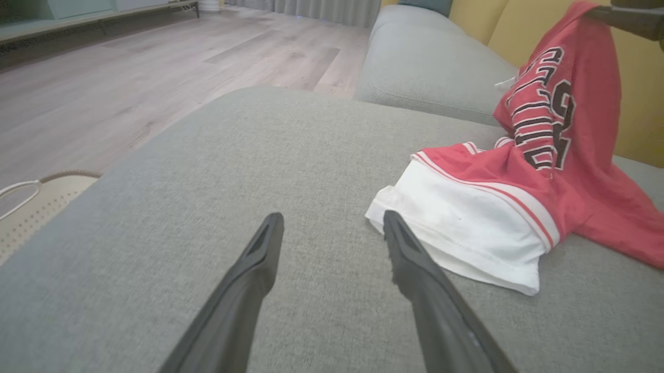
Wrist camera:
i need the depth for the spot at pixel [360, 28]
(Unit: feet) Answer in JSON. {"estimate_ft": 10}
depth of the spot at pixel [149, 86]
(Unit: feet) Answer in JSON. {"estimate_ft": 4}
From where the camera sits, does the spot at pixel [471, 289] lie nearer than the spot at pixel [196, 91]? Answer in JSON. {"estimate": true}
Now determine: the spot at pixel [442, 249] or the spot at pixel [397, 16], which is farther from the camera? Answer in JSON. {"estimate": "spot at pixel [397, 16]"}
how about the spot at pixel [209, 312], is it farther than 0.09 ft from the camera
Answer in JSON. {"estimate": true}
